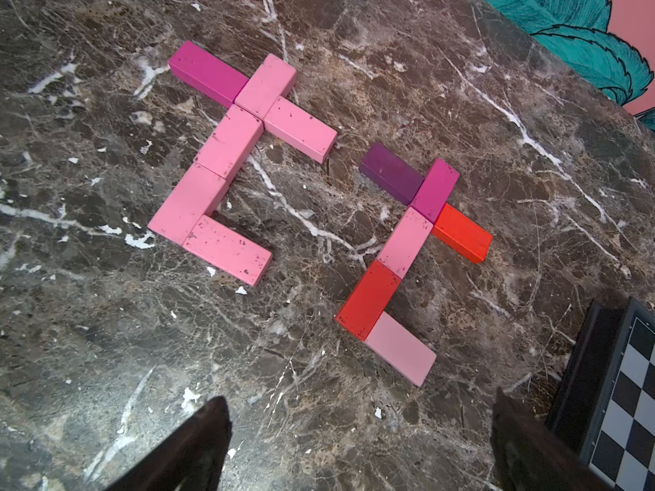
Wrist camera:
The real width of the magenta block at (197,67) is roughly 3.1 cm.
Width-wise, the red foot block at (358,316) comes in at 3.0 cm.
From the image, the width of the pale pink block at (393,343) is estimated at 3.0 cm.
